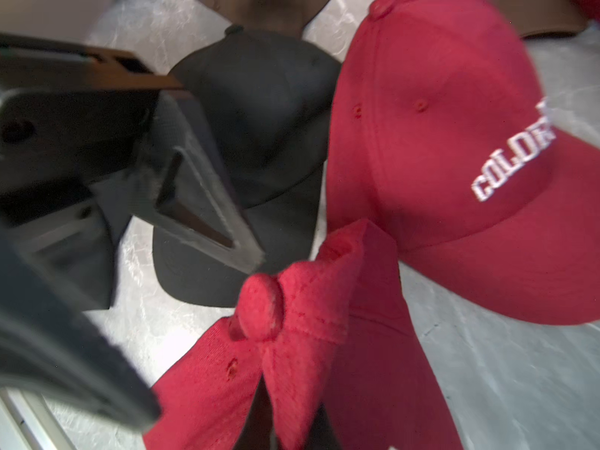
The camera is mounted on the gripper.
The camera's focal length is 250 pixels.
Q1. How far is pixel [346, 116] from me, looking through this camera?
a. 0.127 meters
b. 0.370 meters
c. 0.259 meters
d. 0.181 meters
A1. d. 0.181 meters

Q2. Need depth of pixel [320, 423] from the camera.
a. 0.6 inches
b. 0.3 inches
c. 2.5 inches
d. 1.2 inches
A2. c. 2.5 inches

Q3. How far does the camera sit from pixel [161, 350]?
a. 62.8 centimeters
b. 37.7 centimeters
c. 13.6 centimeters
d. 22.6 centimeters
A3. d. 22.6 centimeters

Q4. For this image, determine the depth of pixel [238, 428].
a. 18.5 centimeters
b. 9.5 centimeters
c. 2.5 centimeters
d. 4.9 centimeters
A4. b. 9.5 centimeters

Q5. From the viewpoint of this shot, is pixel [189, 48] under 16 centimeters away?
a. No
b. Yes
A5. a. No

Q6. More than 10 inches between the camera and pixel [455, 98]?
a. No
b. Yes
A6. a. No

